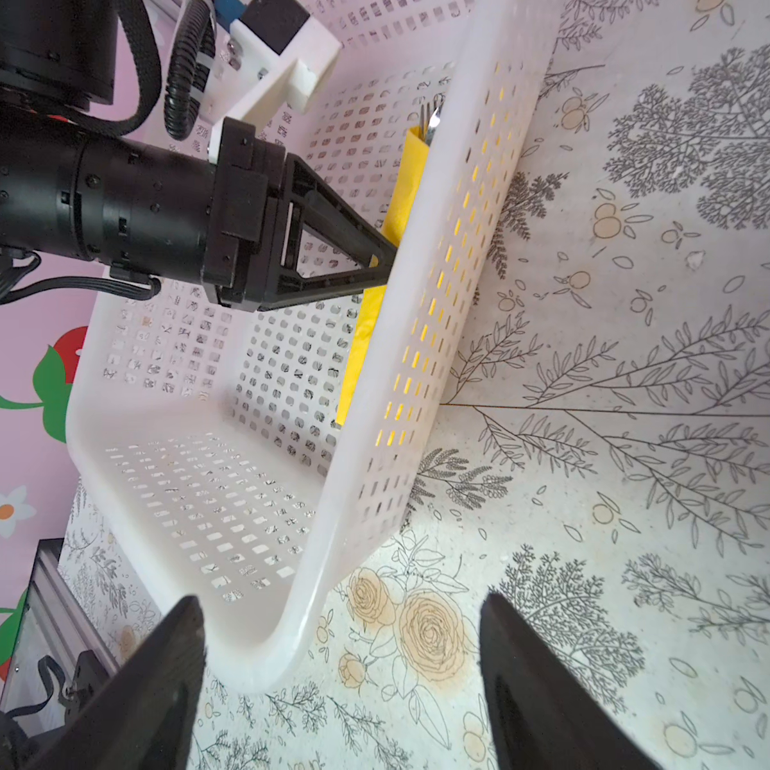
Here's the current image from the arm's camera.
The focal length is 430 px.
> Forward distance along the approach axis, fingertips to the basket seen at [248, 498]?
14.2cm
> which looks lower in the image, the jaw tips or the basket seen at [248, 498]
The jaw tips
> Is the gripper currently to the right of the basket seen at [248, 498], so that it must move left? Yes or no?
Yes
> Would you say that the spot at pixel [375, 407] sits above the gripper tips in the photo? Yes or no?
Yes
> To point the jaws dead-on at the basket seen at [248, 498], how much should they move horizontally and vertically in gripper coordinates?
Left 5.4cm and down 9.3cm
